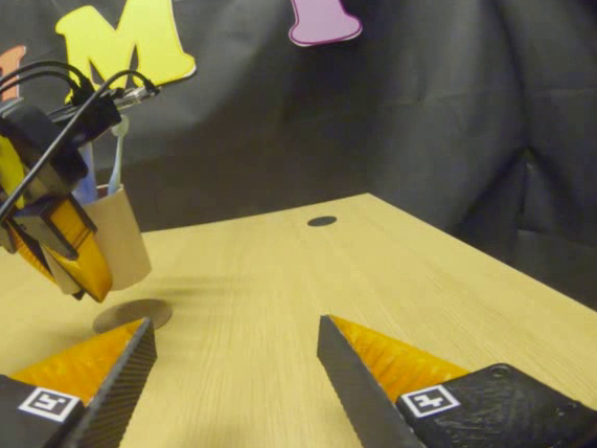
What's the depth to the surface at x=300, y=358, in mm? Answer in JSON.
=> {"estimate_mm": 260}
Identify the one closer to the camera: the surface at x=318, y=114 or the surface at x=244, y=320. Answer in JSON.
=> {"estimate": "surface at x=244, y=320"}
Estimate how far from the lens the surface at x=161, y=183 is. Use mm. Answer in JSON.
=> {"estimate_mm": 696}
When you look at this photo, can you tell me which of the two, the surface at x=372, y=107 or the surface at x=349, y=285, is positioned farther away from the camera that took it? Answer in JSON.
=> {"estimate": "surface at x=372, y=107"}
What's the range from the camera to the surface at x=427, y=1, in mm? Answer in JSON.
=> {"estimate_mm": 560}
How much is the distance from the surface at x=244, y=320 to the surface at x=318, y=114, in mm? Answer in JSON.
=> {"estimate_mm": 507}
